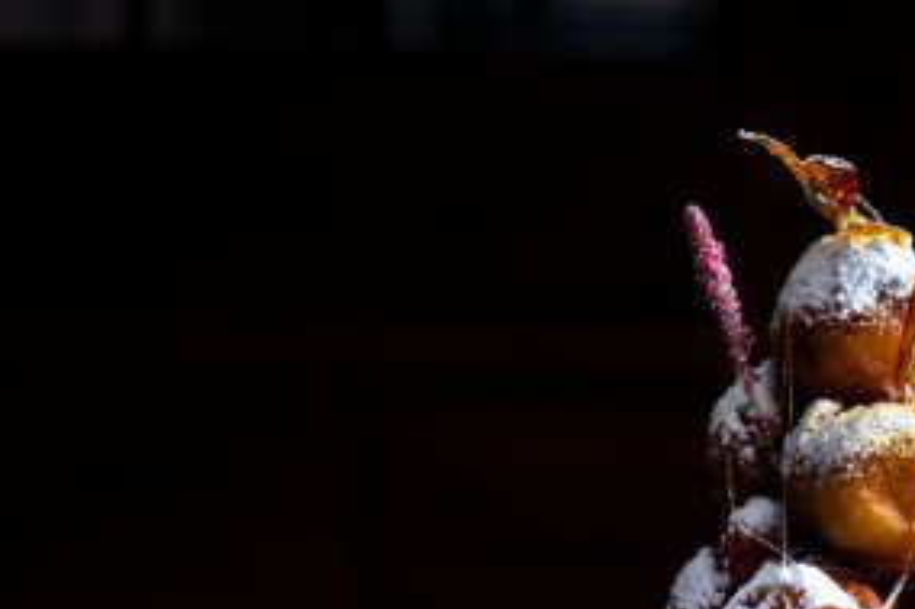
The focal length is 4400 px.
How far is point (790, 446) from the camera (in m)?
0.991
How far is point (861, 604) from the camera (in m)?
0.978
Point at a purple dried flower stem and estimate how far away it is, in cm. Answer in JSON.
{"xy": [720, 294], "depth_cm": 98.7}
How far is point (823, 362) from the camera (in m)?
0.994
